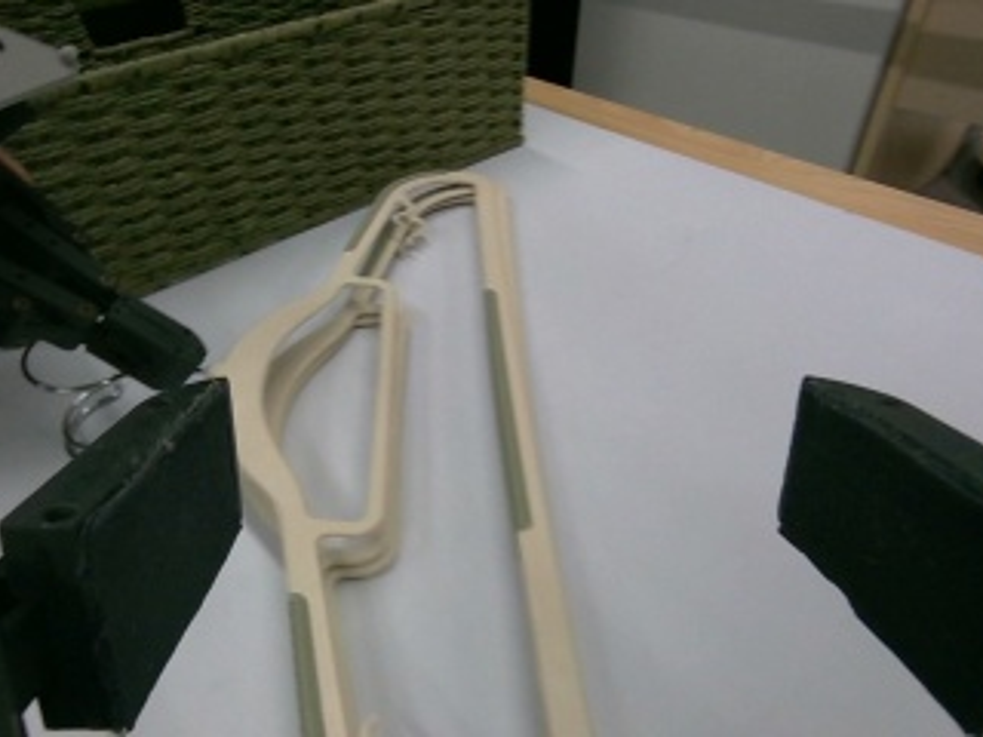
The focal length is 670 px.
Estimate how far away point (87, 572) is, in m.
0.062
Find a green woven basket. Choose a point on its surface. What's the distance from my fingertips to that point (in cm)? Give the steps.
Where the fingertips would meet: at (503, 407), depth ≈ 11.2 cm
Green woven basket: at (231, 130), depth ≈ 36.8 cm
Forward = object depth − fingertip depth = 36.8 − 11.2 = 25.6 cm
Right of the fingertips ≈ -13.0 cm
Down from the fingertips ≈ -13.8 cm
Straight-line distance = √(forward² + right² + down²) = √(25.6² + (-13.0)² + (-13.8)²) = 31.9 cm
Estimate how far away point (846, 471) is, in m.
0.085
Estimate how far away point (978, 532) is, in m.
0.067
